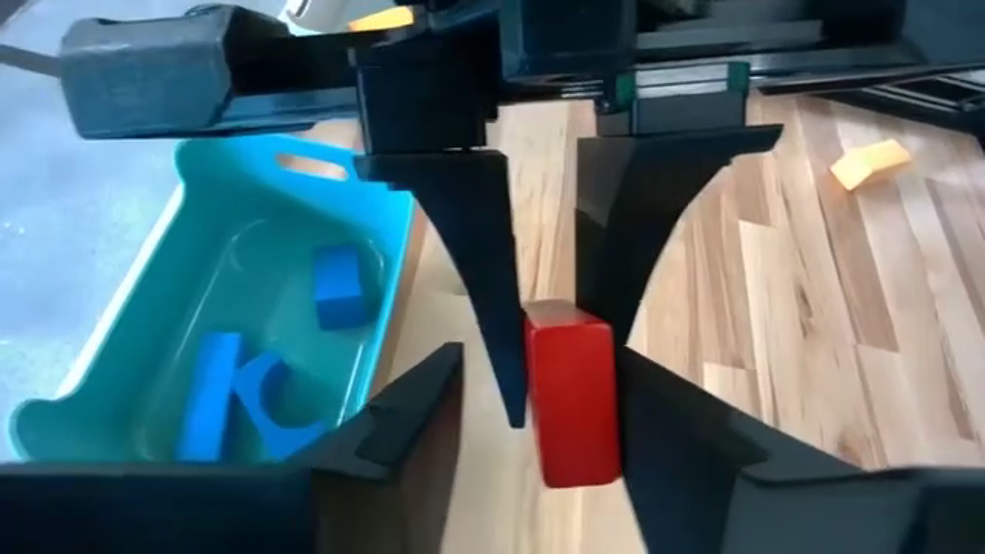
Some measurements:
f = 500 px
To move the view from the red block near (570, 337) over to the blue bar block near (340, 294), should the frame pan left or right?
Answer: Left.
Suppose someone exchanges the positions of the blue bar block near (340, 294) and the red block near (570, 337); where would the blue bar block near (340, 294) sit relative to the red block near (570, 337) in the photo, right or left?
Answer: Right.
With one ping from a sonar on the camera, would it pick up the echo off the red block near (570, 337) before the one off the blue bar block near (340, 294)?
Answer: Yes.
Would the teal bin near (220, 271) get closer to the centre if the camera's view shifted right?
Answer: No.
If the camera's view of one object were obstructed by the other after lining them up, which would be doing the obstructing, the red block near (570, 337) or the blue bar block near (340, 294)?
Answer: The red block.
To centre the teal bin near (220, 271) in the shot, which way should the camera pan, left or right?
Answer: Left.
